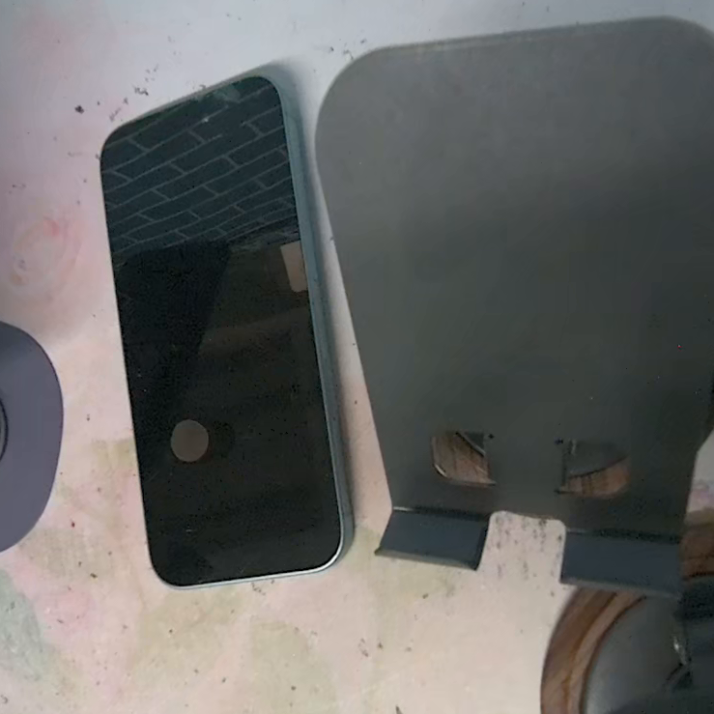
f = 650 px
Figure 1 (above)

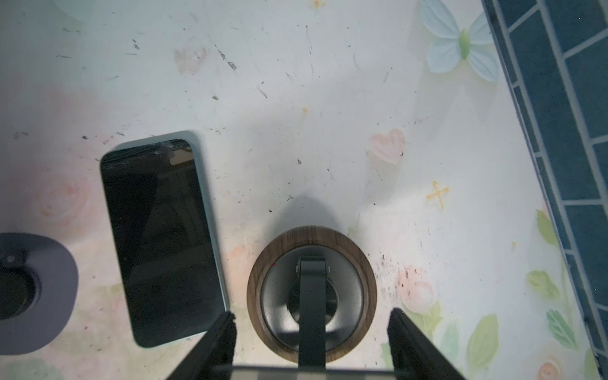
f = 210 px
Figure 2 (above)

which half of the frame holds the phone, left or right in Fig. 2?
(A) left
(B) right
A

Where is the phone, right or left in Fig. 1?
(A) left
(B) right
A

